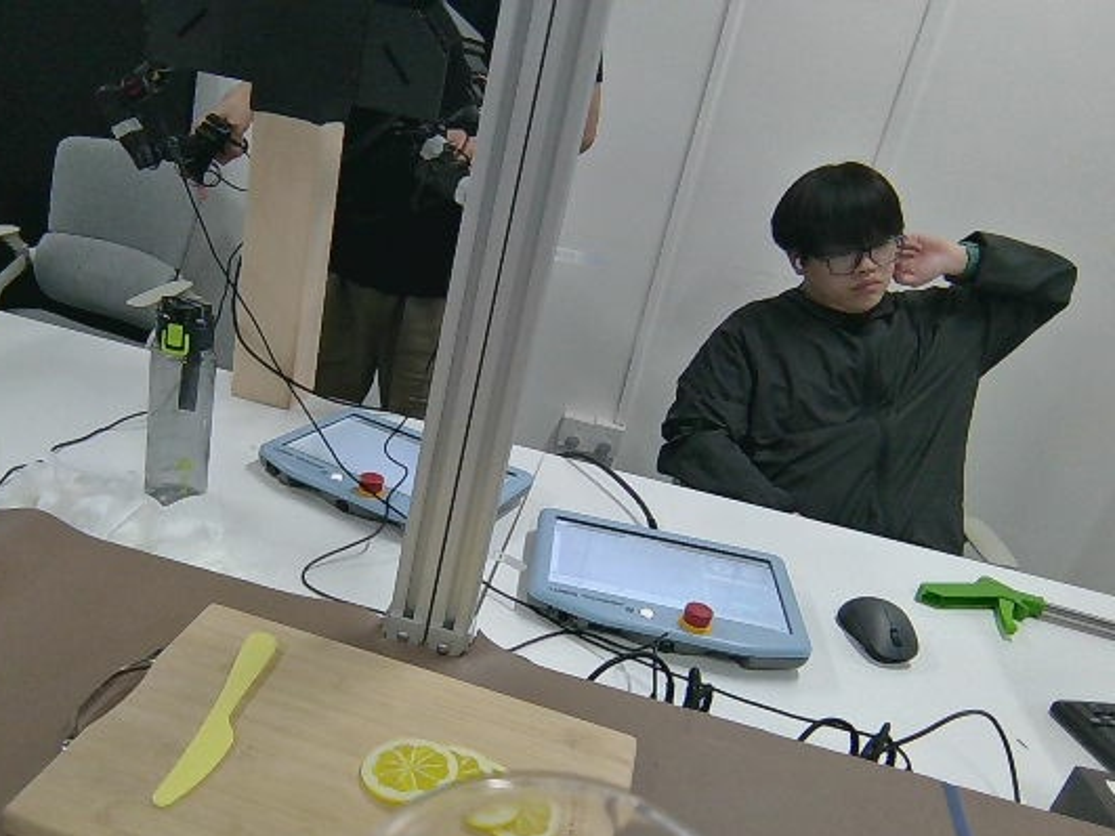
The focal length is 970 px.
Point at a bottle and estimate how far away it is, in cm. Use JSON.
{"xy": [179, 425], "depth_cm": 105.5}
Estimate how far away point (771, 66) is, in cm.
224.5
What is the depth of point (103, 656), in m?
0.684
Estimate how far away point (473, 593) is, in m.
0.718
